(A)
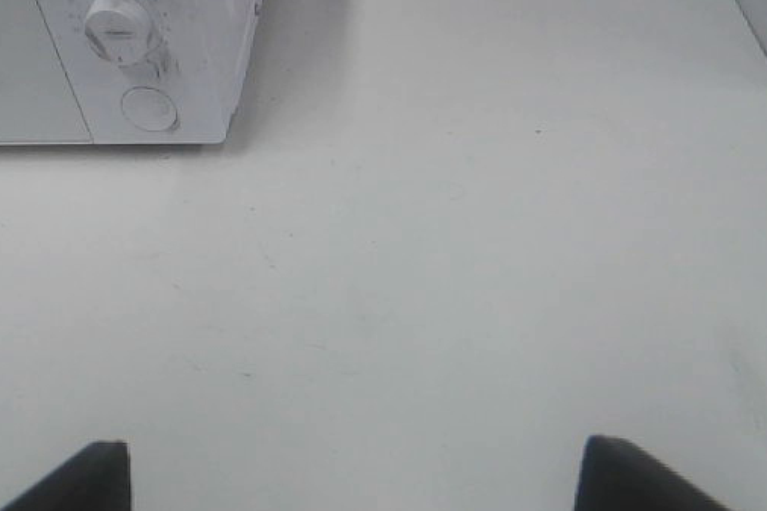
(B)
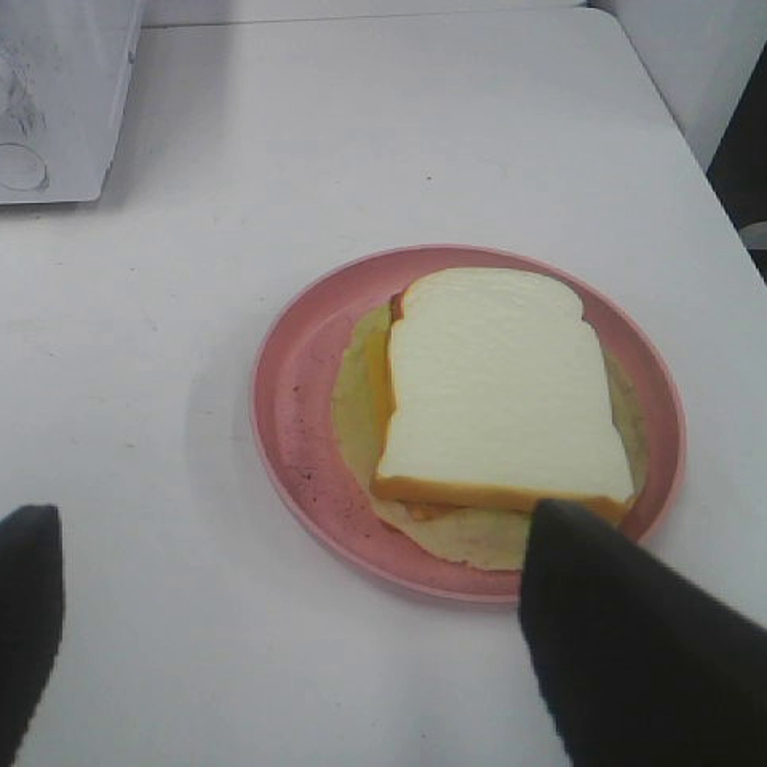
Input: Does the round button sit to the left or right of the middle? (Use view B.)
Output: Left.
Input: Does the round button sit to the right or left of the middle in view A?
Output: Left.
